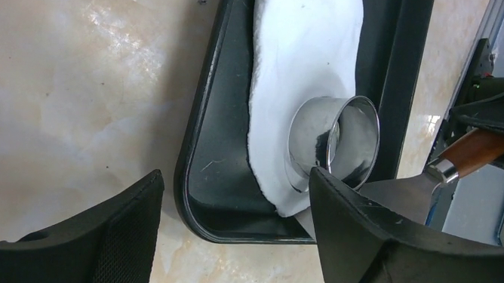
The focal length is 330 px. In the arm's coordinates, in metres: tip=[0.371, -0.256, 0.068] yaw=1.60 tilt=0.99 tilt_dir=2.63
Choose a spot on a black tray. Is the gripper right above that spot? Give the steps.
Black tray: pixel (227, 213)
Spot straight below the gripper: (183, 161)
Offset right in the image ≈ 0.031 m
Offset up in the image ≈ -0.036 m
Image right, in the arm's axes = (cos(yaw), sin(yaw)) = (cos(1.60), sin(1.60)) = (-0.029, 1.000)
Image up, in the arm's axes = (-sin(yaw), cos(yaw)) = (-1.000, -0.029)
Move = offset right · image right + offset up · image up = 0.031 · (-0.029, 1.000) + (-0.036) · (-1.000, -0.029) = (0.035, 0.032) m
Target = tip + move = (0.371, -0.256) + (0.035, 0.032) = (0.406, -0.224) m
Length of the move = √(0.035² + 0.032²) = 0.047 m
Lined up (within 0.02 m)? 0.047 ≥ 0.02, so no
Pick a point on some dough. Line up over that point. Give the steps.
Dough: pixel (307, 24)
Spot straight below the gripper: (183, 161)
Offset right in the image ≈ 0.094 m
Offset up in the image ≈ 0.091 m
Image right, in the arm's axes = (cos(yaw), sin(yaw)) = (cos(1.60), sin(1.60)) = (-0.029, 1.000)
Image up, in the arm's axes = (-sin(yaw), cos(yaw)) = (-1.000, -0.029)
Move = offset right · image right + offset up · image up = 0.094 · (-0.029, 1.000) + 0.091 · (-1.000, -0.029) = (-0.094, 0.091) m
Target = tip + move = (0.371, -0.256) + (-0.094, 0.091) = (0.277, -0.165) m
Length of the move = √((-0.094)² + 0.091²) = 0.131 m
Lined up before moving (within 0.02 m)? 0.131 ≥ 0.02, so no
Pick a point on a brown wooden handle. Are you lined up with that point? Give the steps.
Brown wooden handle: pixel (483, 145)
Spot straight below the gripper: (183, 161)
Offset right in the image ≈ 0.196 m
Offset up in the image ≈ 0.005 m
Image right, in the arm's axes = (cos(yaw), sin(yaw)) = (cos(1.60), sin(1.60)) = (-0.029, 1.000)
Image up, in the arm's axes = (-sin(yaw), cos(yaw)) = (-1.000, -0.029)
Move = offset right · image right + offset up · image up = 0.196 · (-0.029, 1.000) + 0.005 · (-1.000, -0.029) = (-0.011, 0.196) m
Target = tip + move = (0.371, -0.256) + (-0.011, 0.196) = (0.360, -0.060) m
Length of the move = √((-0.011)² + 0.196²) = 0.196 m
Lined up (within 0.02 m)? 0.196 ≥ 0.02, so no
